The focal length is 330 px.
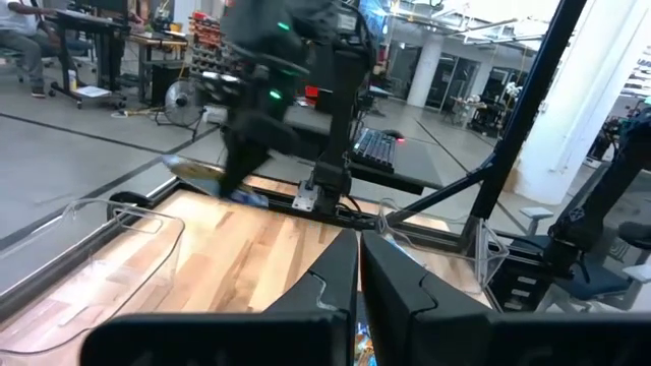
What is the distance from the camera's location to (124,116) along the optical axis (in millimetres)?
3087

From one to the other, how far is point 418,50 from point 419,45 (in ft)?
0.21

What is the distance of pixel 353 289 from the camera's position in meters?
0.07

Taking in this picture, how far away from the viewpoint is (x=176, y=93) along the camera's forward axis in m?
3.52

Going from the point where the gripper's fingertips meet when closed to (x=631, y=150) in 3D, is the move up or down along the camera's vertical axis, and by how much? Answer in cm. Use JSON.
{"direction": "up", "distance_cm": 9.7}

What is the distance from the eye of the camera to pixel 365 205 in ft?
2.61

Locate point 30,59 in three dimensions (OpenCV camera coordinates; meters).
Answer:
(-3.043, -1.292, 3.330)

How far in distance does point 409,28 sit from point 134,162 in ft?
11.88

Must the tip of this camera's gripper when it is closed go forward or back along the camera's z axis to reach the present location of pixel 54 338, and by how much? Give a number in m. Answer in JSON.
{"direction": "forward", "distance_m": 0.257}

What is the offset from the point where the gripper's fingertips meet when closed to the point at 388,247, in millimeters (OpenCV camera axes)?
(6, -2, -19)

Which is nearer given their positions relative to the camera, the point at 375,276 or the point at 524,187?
the point at 375,276

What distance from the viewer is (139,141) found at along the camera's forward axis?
8.826 ft

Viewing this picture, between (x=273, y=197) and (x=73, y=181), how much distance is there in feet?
6.46

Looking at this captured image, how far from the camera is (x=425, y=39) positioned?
4.26 metres

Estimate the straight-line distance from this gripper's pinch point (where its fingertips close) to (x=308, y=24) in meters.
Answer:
0.32

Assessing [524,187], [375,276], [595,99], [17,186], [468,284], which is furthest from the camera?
[524,187]

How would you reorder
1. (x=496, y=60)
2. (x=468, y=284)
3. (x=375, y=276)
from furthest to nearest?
(x=496, y=60) > (x=468, y=284) > (x=375, y=276)

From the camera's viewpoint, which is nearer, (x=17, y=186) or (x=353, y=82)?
(x=353, y=82)

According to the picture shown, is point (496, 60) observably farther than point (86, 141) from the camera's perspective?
Yes

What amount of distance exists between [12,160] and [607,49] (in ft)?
15.78

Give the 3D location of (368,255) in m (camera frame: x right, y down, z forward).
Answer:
(0.011, 0.018, 0.088)

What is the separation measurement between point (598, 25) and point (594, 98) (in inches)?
25.07

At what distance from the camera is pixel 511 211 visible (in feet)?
9.22

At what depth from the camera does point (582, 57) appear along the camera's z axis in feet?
10.05

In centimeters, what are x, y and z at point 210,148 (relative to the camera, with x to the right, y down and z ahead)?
(-101.8, -32.0, 283.2)

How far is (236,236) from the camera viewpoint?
23.10 inches

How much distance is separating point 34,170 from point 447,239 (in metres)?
2.53
